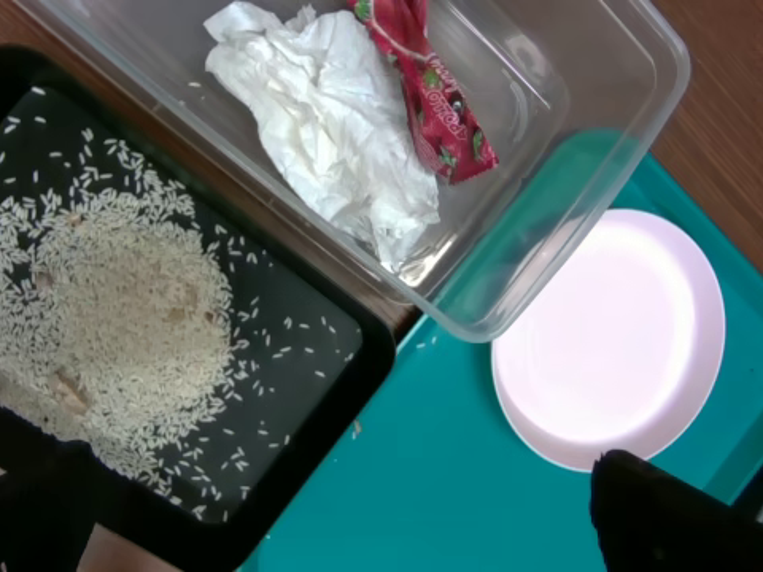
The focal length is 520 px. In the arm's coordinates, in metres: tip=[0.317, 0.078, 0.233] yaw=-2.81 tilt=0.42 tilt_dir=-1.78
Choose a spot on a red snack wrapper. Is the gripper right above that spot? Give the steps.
Red snack wrapper: at (458, 156)
Going straight down, the gripper lands at: (263, 304)
Error right in the picture ~ 0.105 m
Error up in the picture ~ 0.088 m
Picture right, in the arm's axes = (cos(yaw), sin(yaw)) = (cos(-2.81), sin(-2.81)) = (-0.946, -0.326)
Picture up, in the arm's axes = (-sin(yaw), cos(yaw)) = (0.326, -0.946)
Move = error right * picture right + error up * picture up = 0.105 * (-0.946, -0.326) + 0.088 * (0.326, -0.946) = (-0.071, -0.117) m
Goal = tip + move = (0.317, 0.078) + (-0.071, -0.117) = (0.246, -0.039) m
Length of the move = sqrt((-0.071)**2 + (-0.117)**2) = 0.137 m
Lined up (within 0.02 m)? 0.137 >= 0.02, so no
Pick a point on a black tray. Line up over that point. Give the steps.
Black tray: at (309, 410)
Going straight down, the gripper lands at: (263, 304)
Error right in the picture ~ 0.029 m
Error up in the picture ~ -0.072 m
Picture right, in the arm's axes = (cos(yaw), sin(yaw)) = (cos(-2.81), sin(-2.81)) = (-0.946, -0.326)
Picture up, in the arm's axes = (-sin(yaw), cos(yaw)) = (0.326, -0.946)
Move = error right * picture right + error up * picture up = 0.029 * (-0.946, -0.326) + (-0.072) * (0.326, -0.946) = (-0.051, 0.059) m
Goal = tip + move = (0.317, 0.078) + (-0.051, 0.059) = (0.266, 0.137) m
Length of the move = sqrt((-0.051)**2 + 0.059**2) = 0.078 m
Lined up to begin with (within 0.02 m)? 0.078 >= 0.02, so no
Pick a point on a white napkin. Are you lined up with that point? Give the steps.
White napkin: at (305, 70)
Going straight down, the gripper lands at: (263, 304)
Error right in the picture ~ 0.022 m
Error up in the picture ~ 0.134 m
Picture right, in the arm's axes = (cos(yaw), sin(yaw)) = (cos(-2.81), sin(-2.81)) = (-0.946, -0.326)
Picture up, in the arm's axes = (-sin(yaw), cos(yaw)) = (0.326, -0.946)
Move = error right * picture right + error up * picture up = 0.022 * (-0.946, -0.326) + 0.134 * (0.326, -0.946) = (0.023, -0.134) m
Goal = tip + move = (0.317, 0.078) + (0.023, -0.134) = (0.340, -0.056) m
Length of the move = sqrt(0.023**2 + (-0.134)**2) = 0.136 m
Lined up (within 0.02 m)? 0.136 >= 0.02, so no
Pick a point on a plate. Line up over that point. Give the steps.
Plate: at (606, 358)
Going straight down, the gripper lands at: (263, 304)
Error right in the picture ~ 0.249 m
Error up in the picture ~ -0.045 m
Picture right, in the arm's axes = (cos(yaw), sin(yaw)) = (cos(-2.81), sin(-2.81)) = (-0.946, -0.326)
Picture up, in the arm's axes = (-sin(yaw), cos(yaw)) = (0.326, -0.946)
Move = error right * picture right + error up * picture up = 0.249 * (-0.946, -0.326) + (-0.045) * (0.326, -0.946) = (-0.250, -0.039) m
Goal = tip + move = (0.317, 0.078) + (-0.250, -0.039) = (0.067, 0.039) m
Length of the move = sqrt((-0.250)**2 + (-0.039)**2) = 0.253 m
Lined up to begin with (within 0.02 m)? 0.253 >= 0.02, so no
